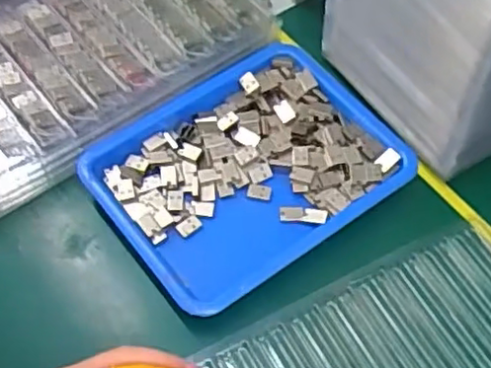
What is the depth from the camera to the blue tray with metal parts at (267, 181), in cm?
51.9
